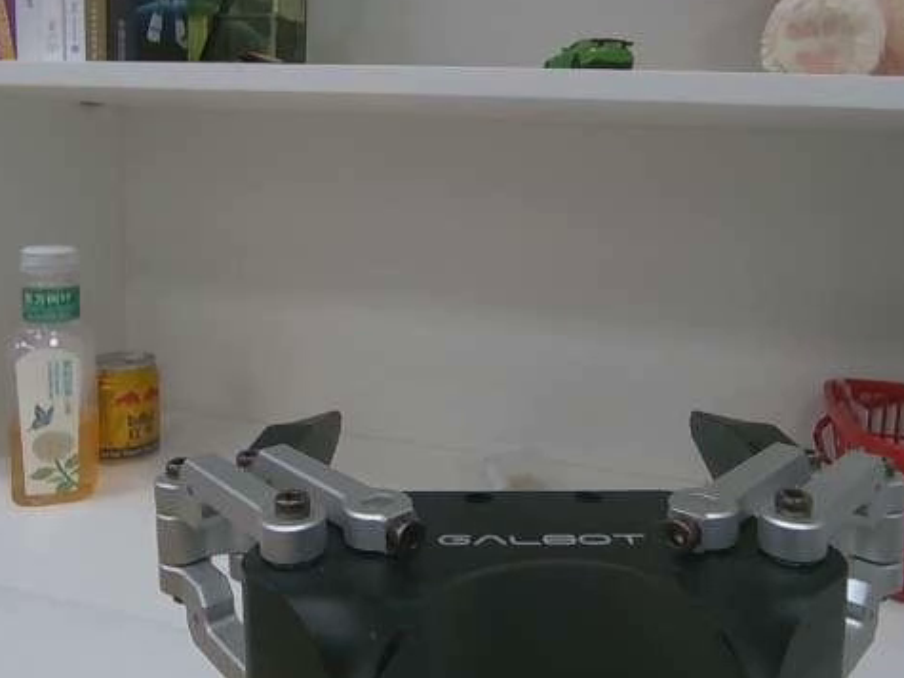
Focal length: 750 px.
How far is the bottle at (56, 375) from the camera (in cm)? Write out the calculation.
Actual span ~ 20.5 cm
Edge pixels: (56, 246), (56, 503)
Apparent span = 503 - 246 = 257 px
Distance from the camera = focal length * actual span / apparent span = 750 * 20.5 / 257 = 59.8 cm
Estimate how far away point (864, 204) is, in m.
0.637
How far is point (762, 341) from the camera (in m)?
0.670
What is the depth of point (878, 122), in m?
0.506
